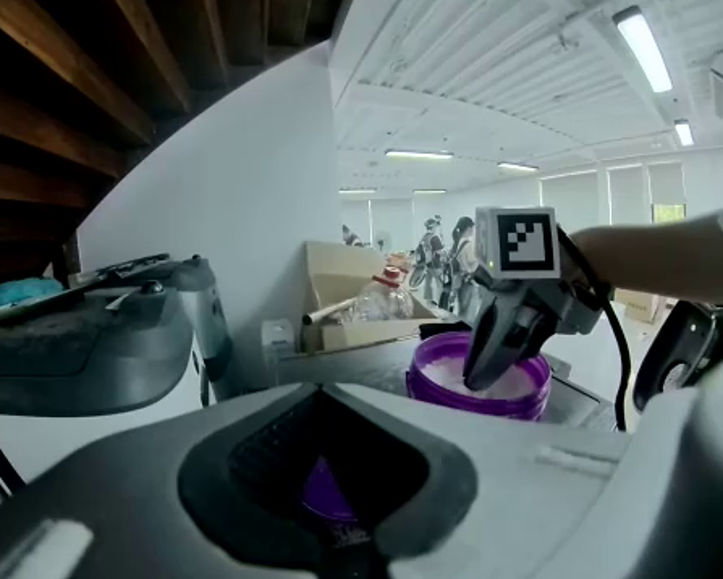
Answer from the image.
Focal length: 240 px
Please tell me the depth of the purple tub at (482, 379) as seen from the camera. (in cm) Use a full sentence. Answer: The purple tub at (482, 379) lies at roughly 25.0cm from the camera.
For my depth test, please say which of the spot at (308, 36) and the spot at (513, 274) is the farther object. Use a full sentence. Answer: Checking the spot at (308, 36) against the spot at (513, 274), the farther from the camera turns out to be the spot at (308, 36).
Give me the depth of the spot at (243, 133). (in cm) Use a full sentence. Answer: Relative to the camera, the spot at (243, 133) sits at a depth of 111.0cm.
